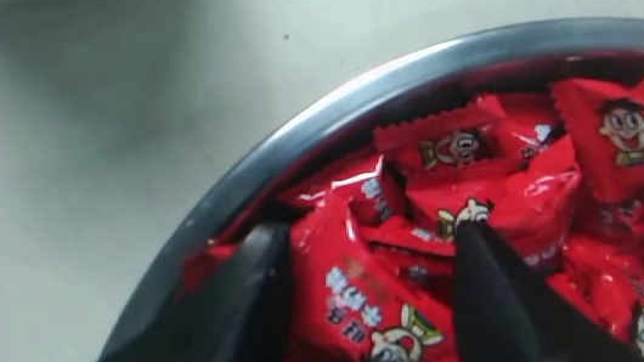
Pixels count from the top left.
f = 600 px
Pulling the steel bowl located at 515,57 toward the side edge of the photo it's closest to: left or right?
Right.
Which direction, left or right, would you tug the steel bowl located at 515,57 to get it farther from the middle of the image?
Right.
